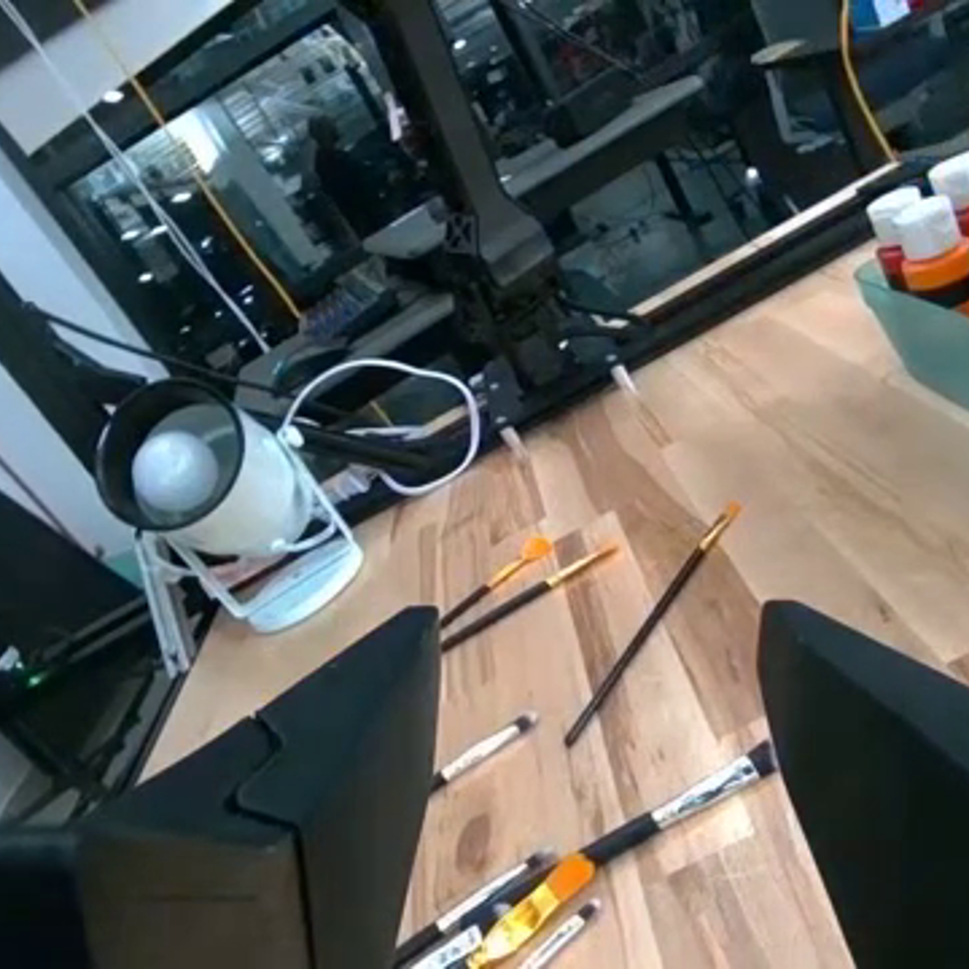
Should the operator aim the camera further left or right to push the white cap at (881,213) out of the frame sooner?
Answer: left
If you flipped this picture across its vertical axis, on which side of the white cap at (881,213) would the paintbrush at (720,526) be: left or right?
Answer: right
Does the left side of the frame lie nearer to the paintbrush at (720,526) than the right side does?
Answer: no
